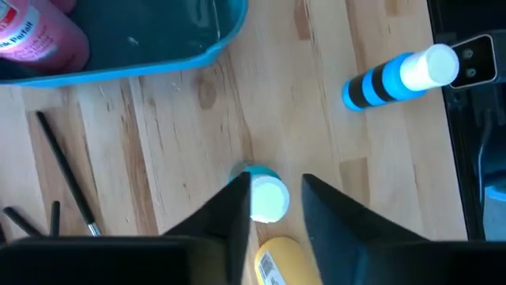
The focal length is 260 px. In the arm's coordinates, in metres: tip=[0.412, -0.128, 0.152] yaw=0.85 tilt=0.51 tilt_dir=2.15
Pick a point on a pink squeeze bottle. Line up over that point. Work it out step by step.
Pink squeeze bottle: at (43, 39)
Spot straight below the gripper: (263, 187)
Offset right in the picture ~ -0.141 m
Offset up in the picture ~ 0.095 m
Picture right, in the arm's axes = (cos(yaw), sin(yaw)) = (cos(0.85), sin(0.85)) = (0.660, 0.751)
Picture up, in the arm's axes = (-sin(yaw), cos(yaw)) = (-0.751, 0.660)
Move = offset right * picture right + offset up * picture up = -0.141 * (0.660, 0.751) + 0.095 * (-0.751, 0.660) = (-0.164, -0.043) m
Target = tip + move = (0.412, -0.128) + (-0.164, -0.043) = (0.248, -0.171) m
Distance to move = sqrt((-0.164)**2 + (-0.043)**2) = 0.170 m
Lined up before moving (within 0.02 m)? 0.170 >= 0.02, so no
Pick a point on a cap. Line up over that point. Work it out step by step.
Cap: at (429, 68)
Spot straight below the gripper: (263, 187)
Offset right in the picture ~ 0.107 m
Offset up in the picture ~ 0.074 m
Picture right, in the arm's axes = (cos(yaw), sin(yaw)) = (cos(0.85), sin(0.85)) = (0.660, 0.751)
Picture up, in the arm's axes = (-sin(yaw), cos(yaw)) = (-0.751, 0.660)
Move = offset right * picture right + offset up * picture up = 0.107 * (0.660, 0.751) + 0.074 * (-0.751, 0.660) = (0.015, 0.129) m
Target = tip + move = (0.412, -0.128) + (0.015, 0.129) = (0.427, 0.001) m
Distance to move = sqrt(0.015**2 + 0.129**2) = 0.130 m
Lined up before moving (within 0.02 m)? 0.130 >= 0.02, so no
